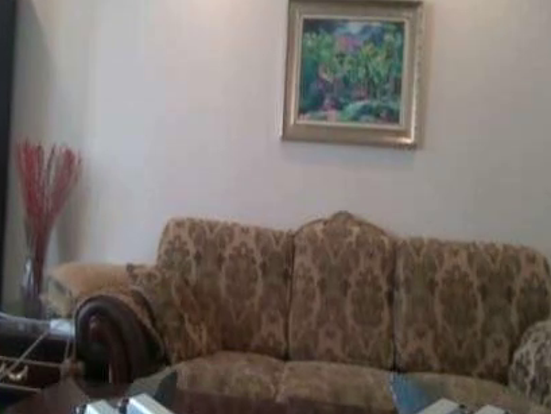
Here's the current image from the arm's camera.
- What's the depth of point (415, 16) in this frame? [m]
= 2.65
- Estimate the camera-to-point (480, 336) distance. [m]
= 2.14
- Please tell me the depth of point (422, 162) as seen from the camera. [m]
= 2.62
